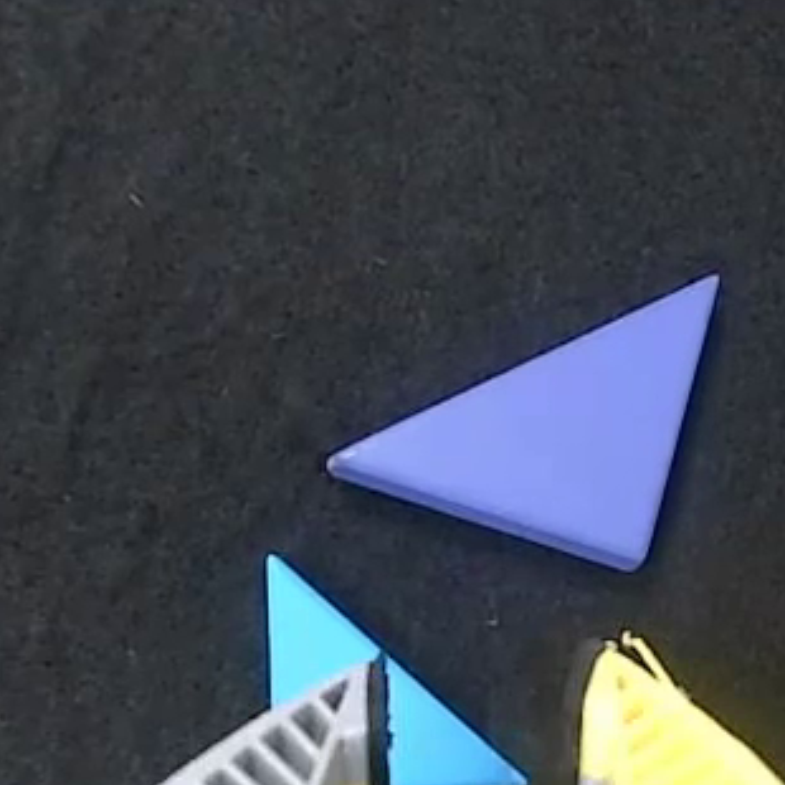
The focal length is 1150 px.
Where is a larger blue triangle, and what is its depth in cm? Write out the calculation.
Position in the image: (553, 454)
Opposite edges: (519, 364), (615, 568)
Apparent size = √((615 − 519)² + (568 − 364)²) = 225 px
Real size ≈ 3.3 cm
Distance from the camera = focal length × real size ÷ apparent size = 1150 × 3.3 ÷ 225 = 16.9 cm
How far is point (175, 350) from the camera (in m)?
0.174
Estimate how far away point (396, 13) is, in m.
0.191
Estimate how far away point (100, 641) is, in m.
0.162
